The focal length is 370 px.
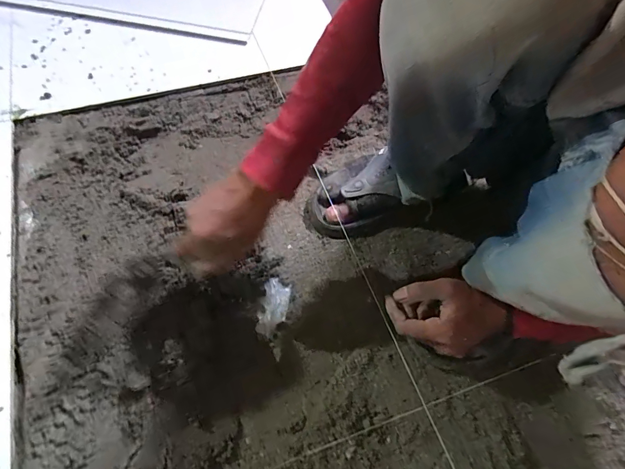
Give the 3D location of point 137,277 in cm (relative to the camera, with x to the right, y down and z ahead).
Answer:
(-19.9, 4.9, 42.3)

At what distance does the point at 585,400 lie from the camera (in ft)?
1.617

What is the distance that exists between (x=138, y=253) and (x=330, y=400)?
1.070 feet

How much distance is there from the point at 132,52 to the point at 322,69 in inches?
19.44

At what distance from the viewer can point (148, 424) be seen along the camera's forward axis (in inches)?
16.72

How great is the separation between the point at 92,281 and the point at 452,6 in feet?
1.664

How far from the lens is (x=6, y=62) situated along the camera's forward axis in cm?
66.0

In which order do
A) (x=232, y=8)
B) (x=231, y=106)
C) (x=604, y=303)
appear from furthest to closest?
(x=232, y=8) > (x=231, y=106) > (x=604, y=303)

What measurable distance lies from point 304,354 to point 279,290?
0.314ft

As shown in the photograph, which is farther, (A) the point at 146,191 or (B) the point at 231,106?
(B) the point at 231,106

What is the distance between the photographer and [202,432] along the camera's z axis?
0.443 m

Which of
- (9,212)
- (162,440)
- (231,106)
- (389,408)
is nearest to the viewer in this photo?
(162,440)

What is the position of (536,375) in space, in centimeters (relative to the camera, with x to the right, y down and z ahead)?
(29.4, 18.5, 48.9)

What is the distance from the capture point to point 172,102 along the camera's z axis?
646 mm

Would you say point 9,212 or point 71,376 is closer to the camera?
point 71,376

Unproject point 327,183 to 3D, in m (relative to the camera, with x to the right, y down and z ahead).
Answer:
(0.023, -0.080, 0.584)

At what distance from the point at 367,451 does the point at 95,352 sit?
349 millimetres

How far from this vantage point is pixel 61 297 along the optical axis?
0.484 m

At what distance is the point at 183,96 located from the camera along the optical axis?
0.653 metres

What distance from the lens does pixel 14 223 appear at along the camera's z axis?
530mm

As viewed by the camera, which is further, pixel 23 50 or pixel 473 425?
pixel 23 50

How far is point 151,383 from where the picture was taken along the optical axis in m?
0.433

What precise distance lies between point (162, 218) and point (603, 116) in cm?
50.9
